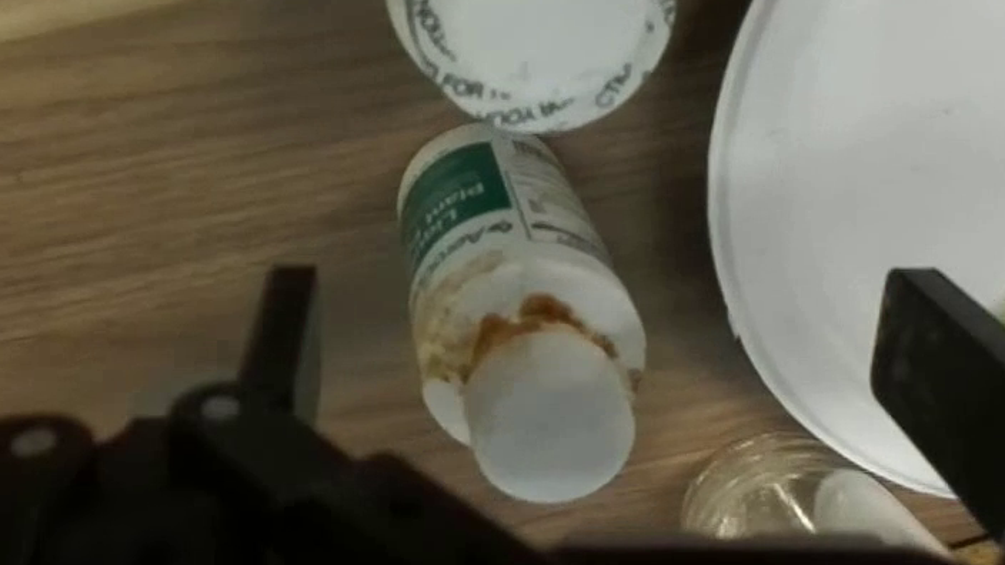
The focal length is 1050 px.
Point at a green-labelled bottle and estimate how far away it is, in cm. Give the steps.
Location: (516, 266)
Edges: (412, 332), (628, 294)
Apparent size = sqrt((628 - 412)^2 + (332 - 294)^2) = 219 px
Actual size: about 3.9 cm
Depth = focal length * actual size / apparent size = 1050 * 3.9 / 219 = 18.7 cm
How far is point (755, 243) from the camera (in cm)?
24.3
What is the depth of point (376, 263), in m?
0.26
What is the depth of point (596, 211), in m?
0.26
